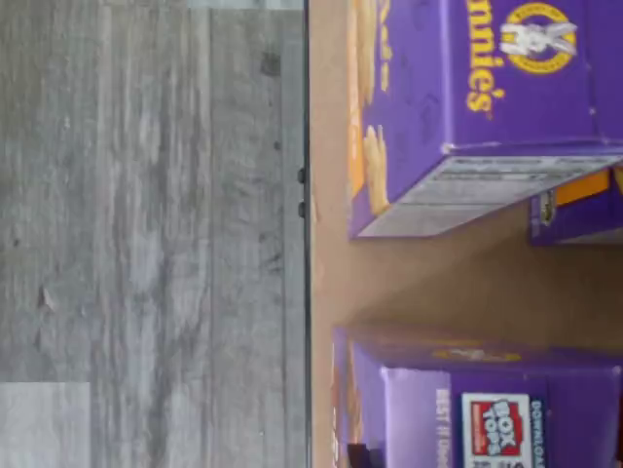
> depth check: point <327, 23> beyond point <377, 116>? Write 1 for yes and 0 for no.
1
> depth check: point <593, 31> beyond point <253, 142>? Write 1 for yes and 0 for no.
0
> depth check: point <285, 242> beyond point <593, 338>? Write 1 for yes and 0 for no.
1
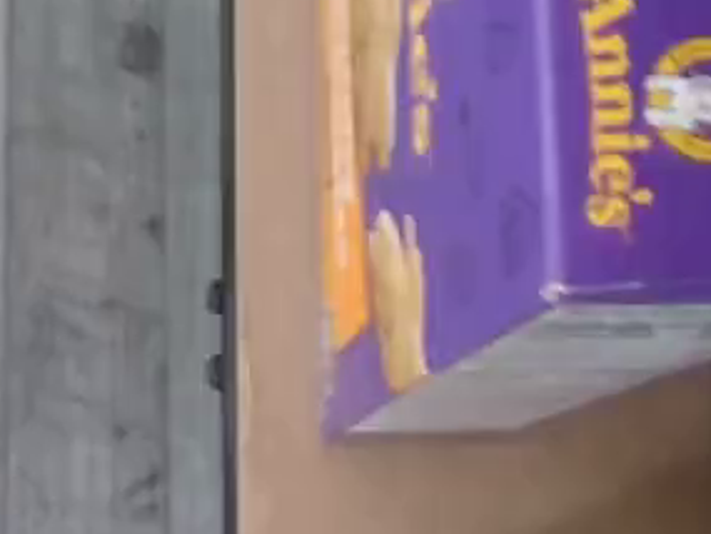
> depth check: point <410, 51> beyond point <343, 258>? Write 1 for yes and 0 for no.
0
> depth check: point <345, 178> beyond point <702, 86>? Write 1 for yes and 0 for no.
1
